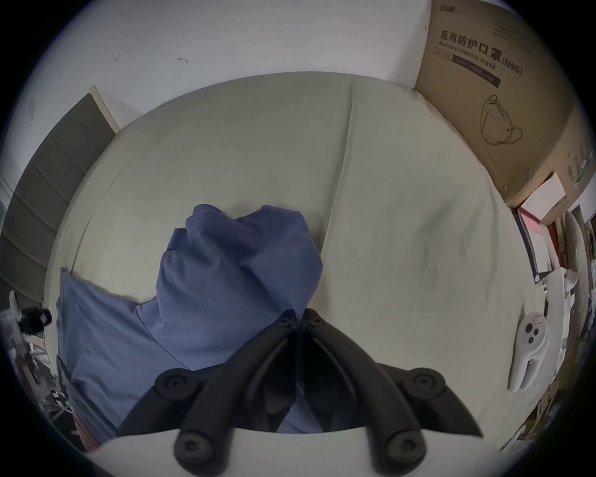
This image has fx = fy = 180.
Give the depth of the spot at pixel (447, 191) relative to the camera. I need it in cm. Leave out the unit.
18.5
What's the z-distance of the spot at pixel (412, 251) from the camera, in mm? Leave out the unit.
152
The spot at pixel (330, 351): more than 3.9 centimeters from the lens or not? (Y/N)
Y
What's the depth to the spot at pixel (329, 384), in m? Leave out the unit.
0.061
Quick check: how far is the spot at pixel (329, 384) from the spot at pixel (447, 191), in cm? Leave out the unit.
26.9
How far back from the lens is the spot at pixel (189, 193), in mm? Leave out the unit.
197
